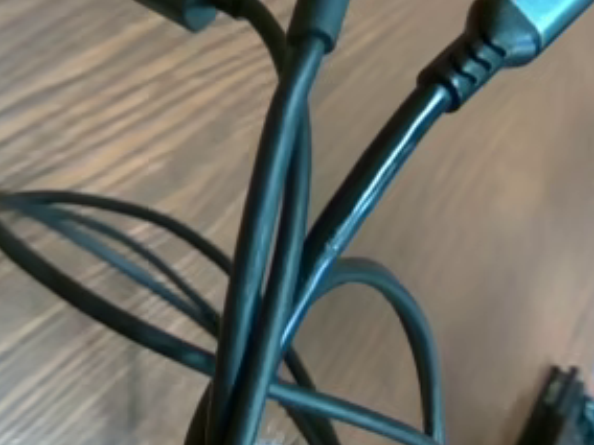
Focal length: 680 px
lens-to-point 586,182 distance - 64 centimetres
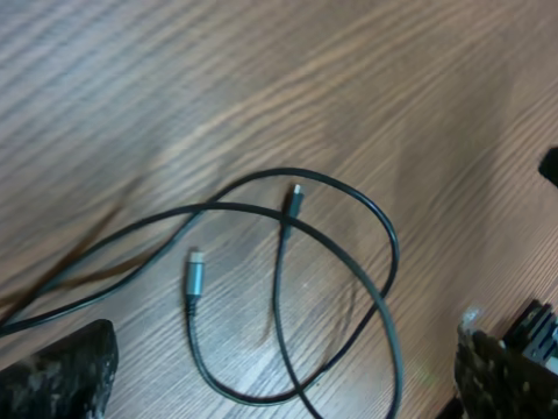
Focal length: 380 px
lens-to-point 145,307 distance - 25 centimetres
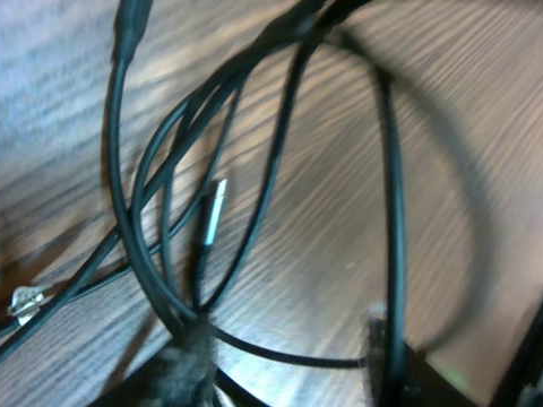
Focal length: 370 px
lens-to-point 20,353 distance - 13 centimetres
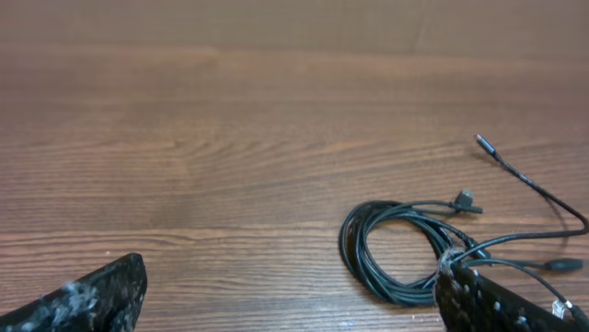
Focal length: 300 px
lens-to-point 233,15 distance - 51 centimetres
